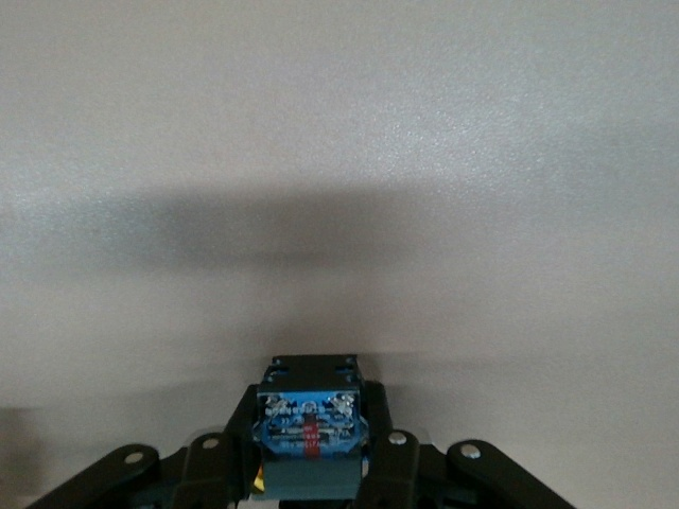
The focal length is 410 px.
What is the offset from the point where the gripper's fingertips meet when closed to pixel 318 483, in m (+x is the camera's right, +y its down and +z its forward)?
(0.004, 0.011, -0.037)

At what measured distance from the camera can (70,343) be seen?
0.508ft

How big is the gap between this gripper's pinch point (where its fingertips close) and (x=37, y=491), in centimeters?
11.9

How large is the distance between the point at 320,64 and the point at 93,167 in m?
0.09

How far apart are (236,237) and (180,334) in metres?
0.04

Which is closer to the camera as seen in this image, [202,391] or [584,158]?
[584,158]

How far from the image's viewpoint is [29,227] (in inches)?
5.83

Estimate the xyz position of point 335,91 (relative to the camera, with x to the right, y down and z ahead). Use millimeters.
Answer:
(-2, -54, 135)

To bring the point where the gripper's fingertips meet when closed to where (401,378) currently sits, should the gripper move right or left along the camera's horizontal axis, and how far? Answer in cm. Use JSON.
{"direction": "right", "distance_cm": 3.3}

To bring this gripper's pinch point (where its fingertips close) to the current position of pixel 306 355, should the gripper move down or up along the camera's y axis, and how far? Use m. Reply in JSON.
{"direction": "up", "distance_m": 0.023}

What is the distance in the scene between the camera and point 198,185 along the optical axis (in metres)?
0.14

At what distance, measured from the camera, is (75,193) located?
0.14 m

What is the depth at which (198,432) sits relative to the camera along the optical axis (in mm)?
158

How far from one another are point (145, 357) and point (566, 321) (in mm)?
154

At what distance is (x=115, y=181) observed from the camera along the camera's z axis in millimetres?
144

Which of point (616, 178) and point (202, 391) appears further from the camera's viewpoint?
point (202, 391)

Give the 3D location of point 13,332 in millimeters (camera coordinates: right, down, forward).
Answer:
(-125, 29, 155)

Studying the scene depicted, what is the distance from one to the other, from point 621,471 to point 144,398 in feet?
0.60

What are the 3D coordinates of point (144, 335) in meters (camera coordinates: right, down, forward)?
(-0.074, 0.030, 0.153)

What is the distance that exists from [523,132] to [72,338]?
17.8 centimetres

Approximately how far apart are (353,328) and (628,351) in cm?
9.8

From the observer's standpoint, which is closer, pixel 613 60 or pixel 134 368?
pixel 613 60

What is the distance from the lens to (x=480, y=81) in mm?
132

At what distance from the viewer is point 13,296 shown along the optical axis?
153mm

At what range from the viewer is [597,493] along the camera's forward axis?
6.06 inches
